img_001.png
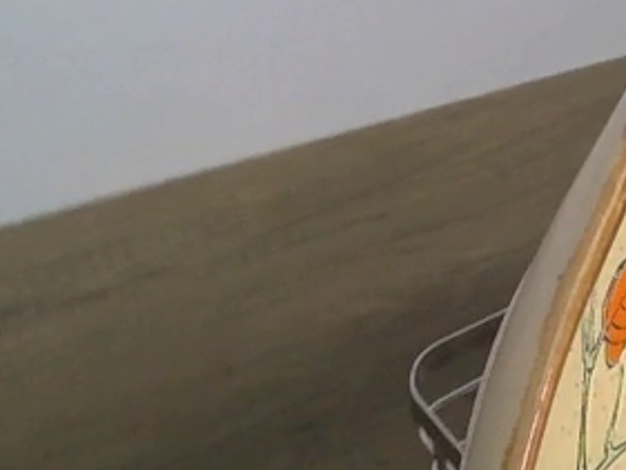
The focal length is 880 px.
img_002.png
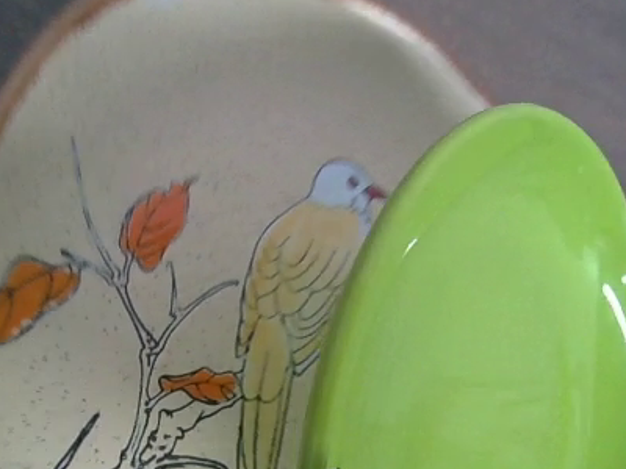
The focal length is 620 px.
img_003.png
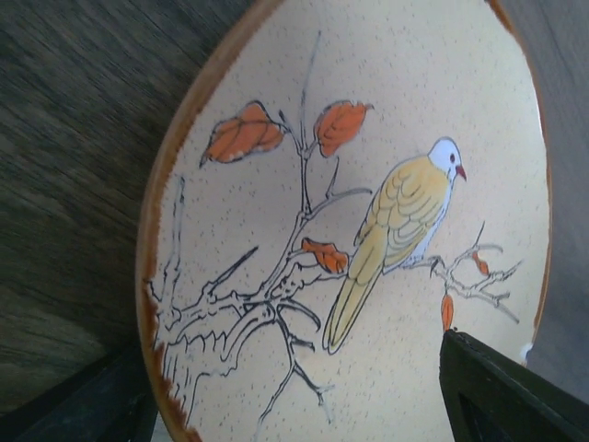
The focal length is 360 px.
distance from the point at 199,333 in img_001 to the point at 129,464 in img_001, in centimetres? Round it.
I'd say 9 centimeters.
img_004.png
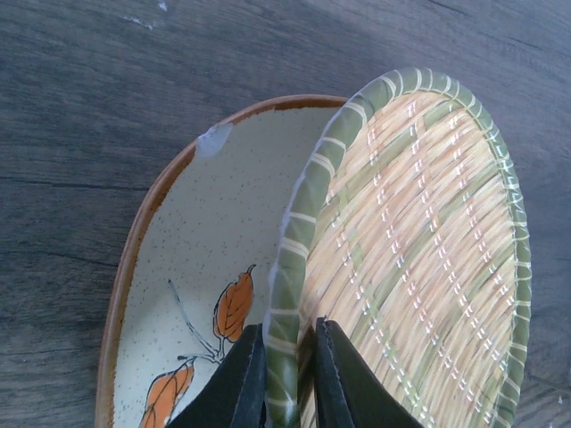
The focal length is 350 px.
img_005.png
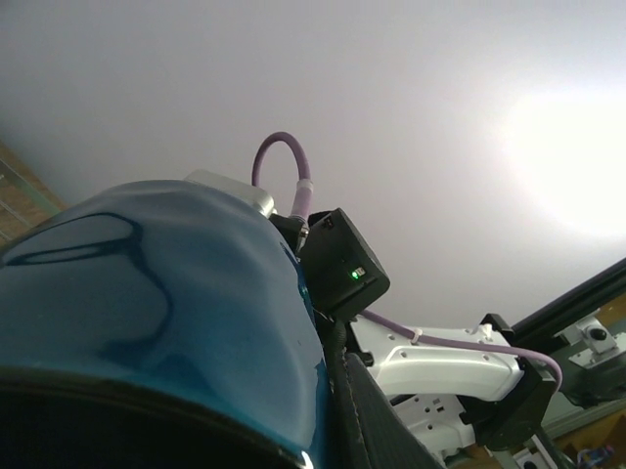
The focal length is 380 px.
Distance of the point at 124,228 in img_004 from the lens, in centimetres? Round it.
Looks like 12 centimeters.
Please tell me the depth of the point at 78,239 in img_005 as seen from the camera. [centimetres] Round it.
8 centimeters from the camera.
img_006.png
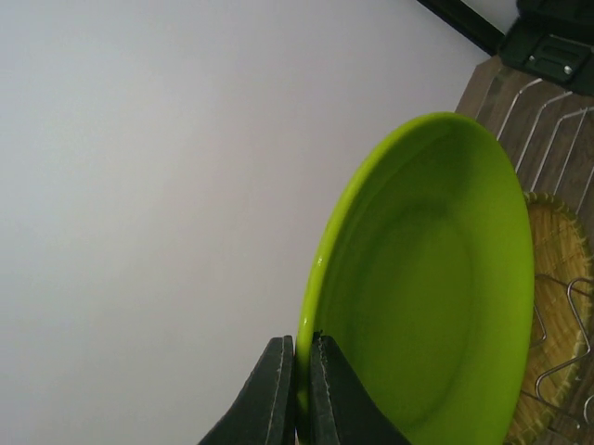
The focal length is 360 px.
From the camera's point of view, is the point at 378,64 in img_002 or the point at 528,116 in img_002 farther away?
I think the point at 378,64 in img_002.
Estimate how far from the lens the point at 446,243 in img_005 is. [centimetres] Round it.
It's about 71 centimeters away.
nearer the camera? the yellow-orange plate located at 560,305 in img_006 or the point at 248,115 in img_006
The yellow-orange plate located at 560,305 in img_006 is closer to the camera.
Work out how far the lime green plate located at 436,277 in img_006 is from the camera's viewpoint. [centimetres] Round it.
It's about 16 centimeters away.
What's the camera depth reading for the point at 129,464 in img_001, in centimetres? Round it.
That's 43 centimeters.
